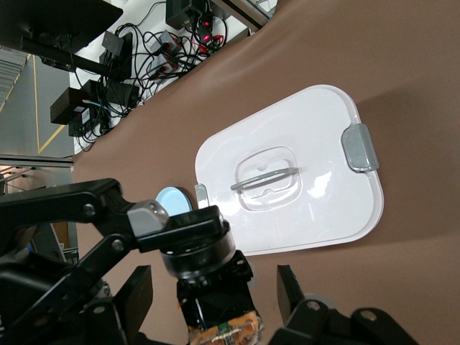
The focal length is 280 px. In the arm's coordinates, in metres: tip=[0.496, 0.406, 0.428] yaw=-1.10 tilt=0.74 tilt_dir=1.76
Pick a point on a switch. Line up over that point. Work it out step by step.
Switch: at (223, 332)
Where the gripper would land: (213, 274)
Error right in the image ≈ 0.029 m
Error up in the image ≈ -0.017 m
Image right, in the arm's axes = (cos(yaw), sin(yaw)) = (cos(-1.10), sin(-1.10)) = (0.454, -0.891)
Image up, in the arm's axes = (-sin(yaw), cos(yaw)) = (0.891, 0.454)
Move = error right × image right + error up × image up = 0.029 × (0.454, -0.891) + (-0.017) × (0.891, 0.454) = (-0.002, -0.034) m
Goal = tip + move = (0.496, 0.406) + (-0.002, -0.034) = (0.494, 0.372) m
Distance to move = √((-0.002)² + (-0.034)²) = 0.034 m
Already lined up (within 0.02 m)? 0.034 ≥ 0.02, so no
